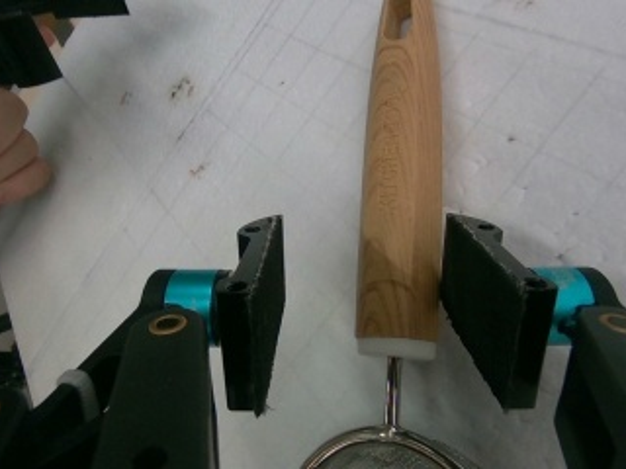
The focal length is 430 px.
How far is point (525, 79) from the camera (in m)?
0.12
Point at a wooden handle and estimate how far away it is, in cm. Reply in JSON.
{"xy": [400, 256], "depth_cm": 11.1}
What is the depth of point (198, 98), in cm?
20.9
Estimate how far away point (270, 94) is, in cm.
18.0
